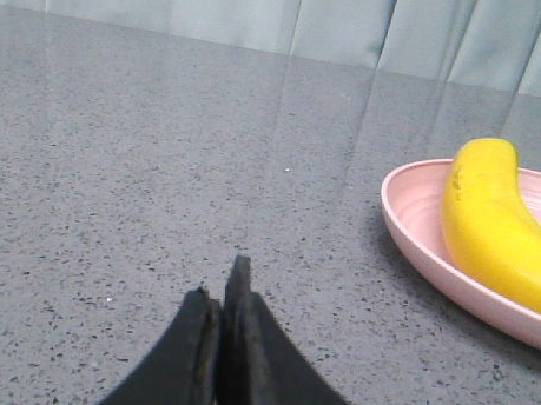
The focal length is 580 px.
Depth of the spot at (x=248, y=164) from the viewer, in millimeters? Somewhere near 397 millimeters.
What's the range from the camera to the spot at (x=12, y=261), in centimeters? 24.7 centimeters.
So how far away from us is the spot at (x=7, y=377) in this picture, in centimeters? Around 19.0 centimeters.
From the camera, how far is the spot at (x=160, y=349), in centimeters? 9.3 centimeters, roughly.
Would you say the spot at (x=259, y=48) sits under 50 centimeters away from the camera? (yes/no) no
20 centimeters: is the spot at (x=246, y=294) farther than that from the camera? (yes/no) no
